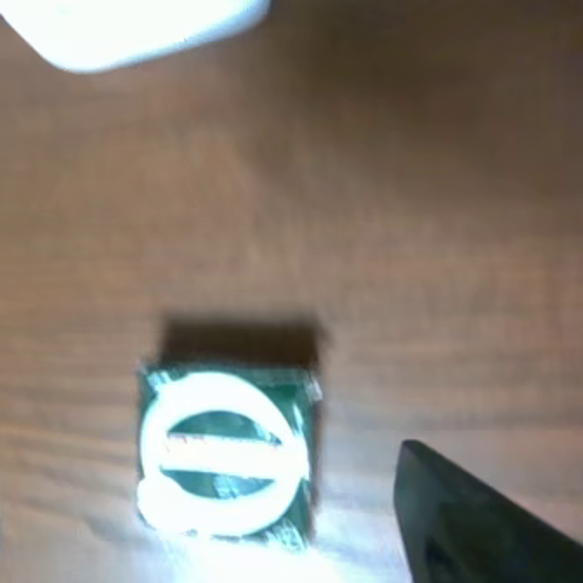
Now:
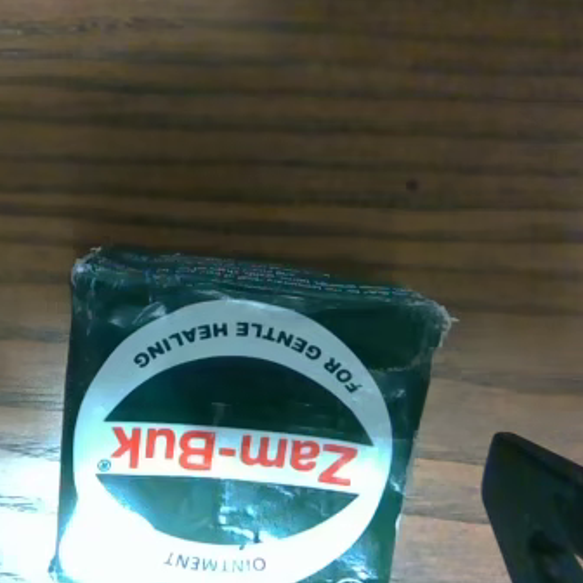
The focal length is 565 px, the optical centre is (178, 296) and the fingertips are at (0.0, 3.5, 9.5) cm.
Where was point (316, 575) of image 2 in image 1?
[269, 525]
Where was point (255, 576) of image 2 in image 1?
[238, 524]
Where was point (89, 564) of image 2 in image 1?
[156, 516]
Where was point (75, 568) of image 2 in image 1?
[149, 518]
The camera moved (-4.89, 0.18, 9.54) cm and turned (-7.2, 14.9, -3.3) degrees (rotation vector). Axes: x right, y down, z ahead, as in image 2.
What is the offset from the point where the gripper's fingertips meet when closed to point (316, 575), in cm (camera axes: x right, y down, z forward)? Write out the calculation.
Same point in image 1: (269, 525)
Lens distortion: small
Corrected for the turn = (269, 525) rotated by (7.2, -14.9, 3.3) degrees = (110, 445)
Shift in x = 110 - 316 = -206 px
Pixels from centre = 110 - 178 = -68 px
Depth = (focal length * move right - pixels from centre * move ahead) / shift = (565 * (-4.89) - (-68) * 9.54) / (-206) = (-2762.85 - (-648.72)) / (-206) = -2114.13 / (-206) = 10.3 cm
Right of the camera = (x - centre x) * depth / focal length = (316 - 178) * 10.3 / 565 = 2.5 cm
Down from the camera = (y - centre y) * depth / focal length = (575 - 296) * 10.3 / 565 = 5.1 cm
Offset = (right, down, depth) - fingertips = (2.5, 5.1, 10.3) - (0.0, 3.5, 9.5) = (2.5, 1.6, 0.8) cm
If I closed now, would that point be between the fingertips? maybe
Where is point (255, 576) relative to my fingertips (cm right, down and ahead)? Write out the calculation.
Same point in image 1: (238, 524)
Lens distortion: small
Corrected for the turn = (238, 524) rotated by (7.2, -14.9, 3.3) degrees = (80, 445)
Shift in x = 80 - 255 = -175 px
Pixels from centre = 80 - 178 = -98 px
Depth = (focal length * move right - pixels from centre * move ahead) / shift = (565 * (-4.89) - (-98) * 9.54) / (-175) = (-2762.85 - (-934.92)) / (-175) = -1827.93 / (-175) = 10.4 cm
Right of the camera = (x - centre x) * depth / focal length = (255 - 178) * 10.4 / 565 = 1.4 cm
Down from the camera = (y - centre y) * depth / focal length = (576 - 296) * 10.4 / 565 = 5.2 cm
Offset = (right, down, depth) - fingertips = (1.4, 5.2, 10.4) - (0.0, 3.5, 9.5) = (1.4, 1.7, 0.9) cm
If I closed now, would that point be between the fingertips? no
